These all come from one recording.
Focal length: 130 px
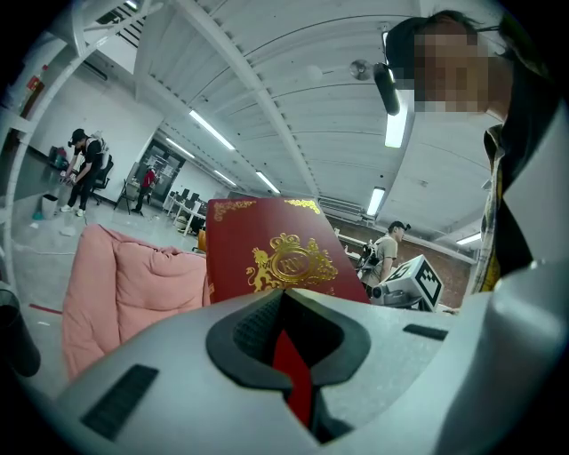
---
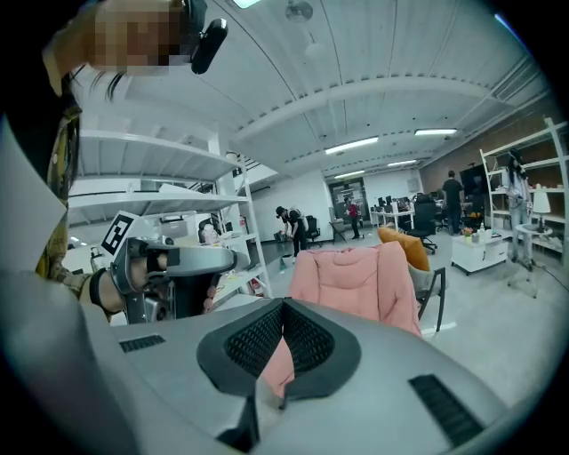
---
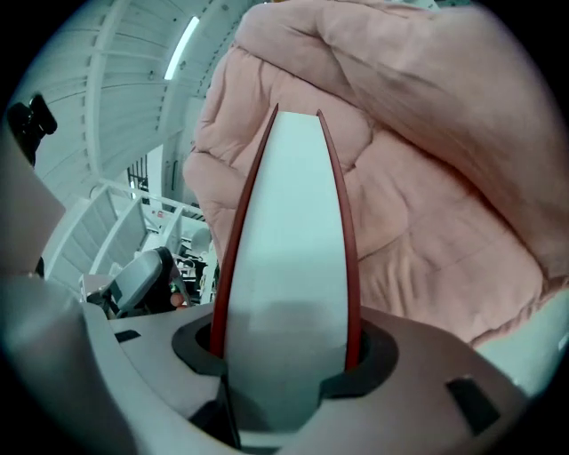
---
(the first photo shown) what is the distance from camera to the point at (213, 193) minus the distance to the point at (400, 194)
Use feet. 8.8 feet.
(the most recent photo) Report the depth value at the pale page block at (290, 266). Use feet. Roughly 0.2 feet from the viewpoint.
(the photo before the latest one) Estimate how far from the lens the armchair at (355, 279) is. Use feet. About 2.2 feet from the camera.
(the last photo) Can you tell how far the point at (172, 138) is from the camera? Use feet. Roughly 8.9 feet.
